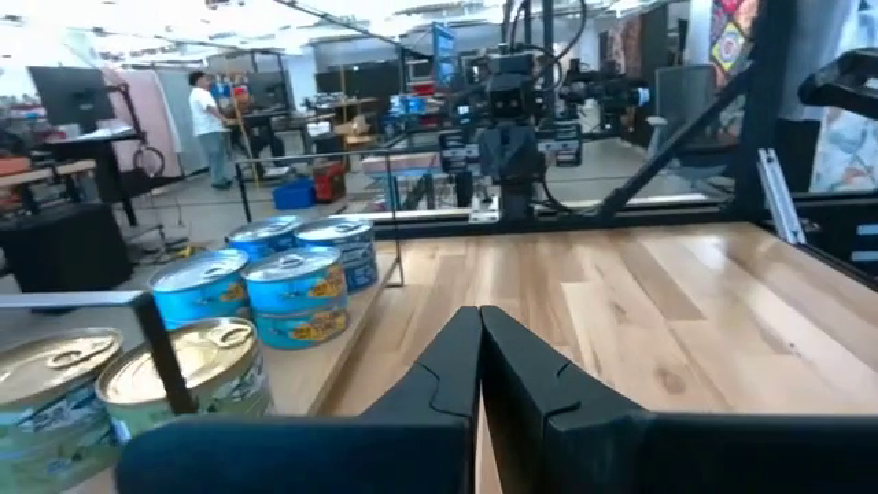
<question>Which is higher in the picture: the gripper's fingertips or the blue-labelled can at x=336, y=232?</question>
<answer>the blue-labelled can at x=336, y=232</answer>
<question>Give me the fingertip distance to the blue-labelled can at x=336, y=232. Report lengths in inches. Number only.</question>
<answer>15.1</answer>
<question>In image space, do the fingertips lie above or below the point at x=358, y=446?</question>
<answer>above</answer>
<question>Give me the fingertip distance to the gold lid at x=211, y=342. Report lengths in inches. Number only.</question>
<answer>9.1</answer>
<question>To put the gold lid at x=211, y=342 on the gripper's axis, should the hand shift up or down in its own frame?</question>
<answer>down</answer>
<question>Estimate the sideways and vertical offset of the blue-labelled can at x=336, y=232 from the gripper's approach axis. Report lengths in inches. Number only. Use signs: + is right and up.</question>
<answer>-4.8, -3.4</answer>
